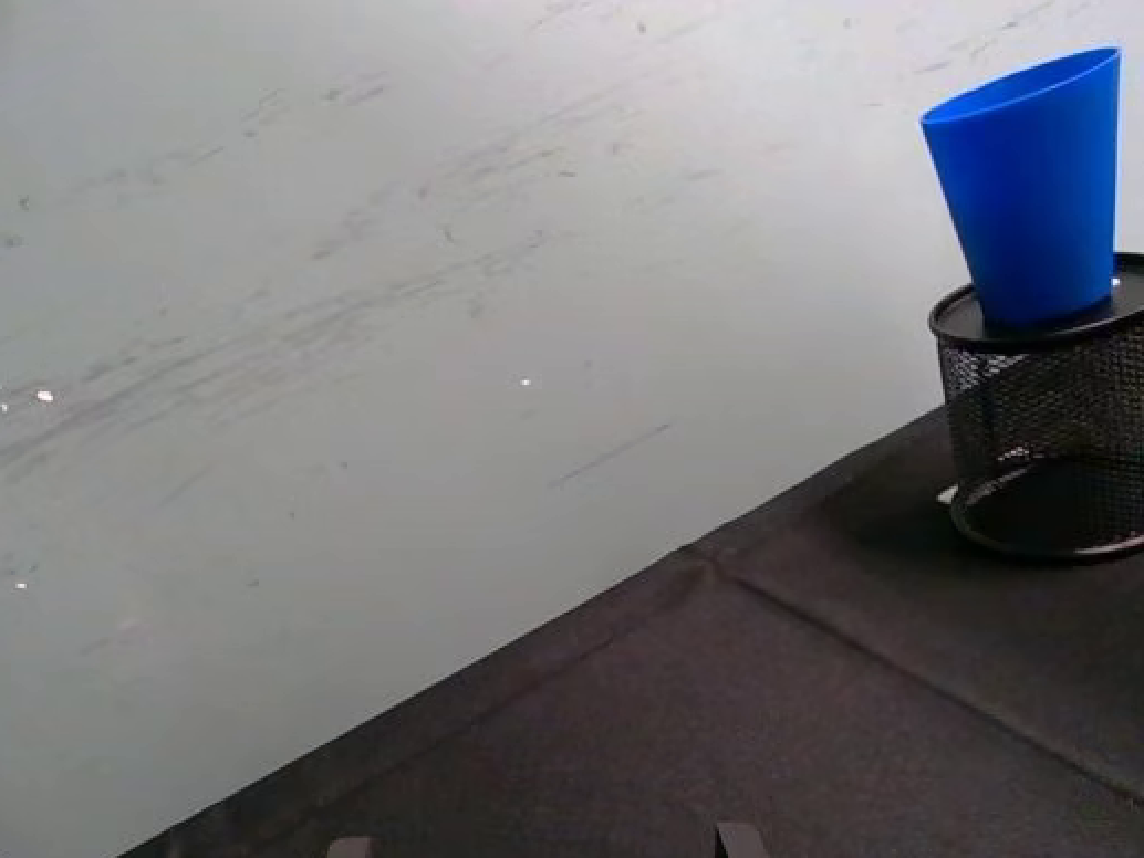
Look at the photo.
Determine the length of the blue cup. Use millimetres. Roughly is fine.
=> 97
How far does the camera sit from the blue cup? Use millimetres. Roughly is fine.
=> 299
